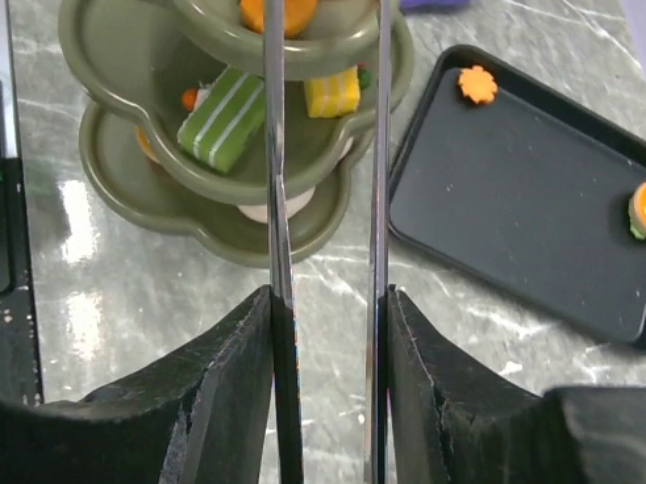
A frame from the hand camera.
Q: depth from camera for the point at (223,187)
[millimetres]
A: 330
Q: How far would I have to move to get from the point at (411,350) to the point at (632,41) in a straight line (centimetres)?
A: 71.4
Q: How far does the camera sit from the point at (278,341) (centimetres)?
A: 13.9
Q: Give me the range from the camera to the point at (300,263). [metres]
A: 0.491
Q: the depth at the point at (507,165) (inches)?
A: 21.9
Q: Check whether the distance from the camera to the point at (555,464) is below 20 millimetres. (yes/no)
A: no
